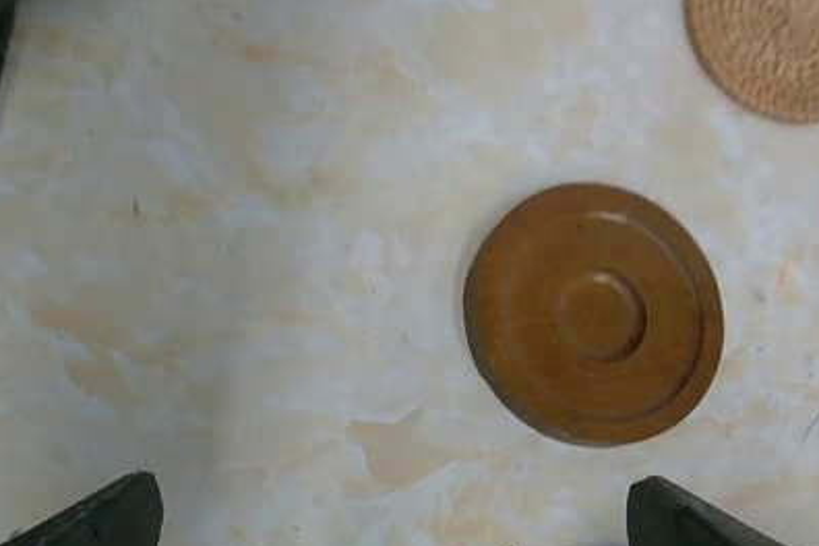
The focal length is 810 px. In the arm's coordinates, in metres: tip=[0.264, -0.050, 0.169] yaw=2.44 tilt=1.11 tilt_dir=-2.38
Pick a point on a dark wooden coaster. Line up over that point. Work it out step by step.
Dark wooden coaster: pixel (592, 290)
Where the gripper would land: (314, 539)
Error right in the picture ~ 0.111 m
Error up in the picture ~ 0.100 m
Picture right, in the arm's axes = (cos(yaw), sin(yaw)) = (cos(2.44), sin(2.44)) = (-0.764, 0.645)
Picture up, in the arm's axes = (-sin(yaw), cos(yaw)) = (-0.645, -0.764)
Move = error right * picture right + error up * picture up = 0.111 * (-0.764, 0.645) + 0.100 * (-0.645, -0.764) = (-0.149, -0.005) m
Target = tip + move = (0.264, -0.050) + (-0.149, -0.005) = (0.115, -0.055) m
Distance to move = sqrt((-0.149)**2 + (-0.005)**2) = 0.149 m
Lined up already (within 0.02 m)? 0.149 >= 0.02, so no
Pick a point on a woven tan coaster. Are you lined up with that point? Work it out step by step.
Woven tan coaster: pixel (780, 21)
Where the gripper would land: (314, 539)
Error right in the picture ~ 0.212 m
Error up in the picture ~ 0.238 m
Picture right, in the arm's axes = (cos(yaw), sin(yaw)) = (cos(2.44), sin(2.44)) = (-0.764, 0.645)
Picture up, in the arm's axes = (-sin(yaw), cos(yaw)) = (-0.645, -0.764)
Move = error right * picture right + error up * picture up = 0.212 * (-0.764, 0.645) + 0.238 * (-0.645, -0.764) = (-0.315, -0.045) m
Target = tip + move = (0.264, -0.050) + (-0.315, -0.045) = (-0.051, -0.095) m
Distance to move = sqrt((-0.315)**2 + (-0.045)**2) = 0.318 m
Lined up (within 0.02 m)? 0.318 >= 0.02, so no
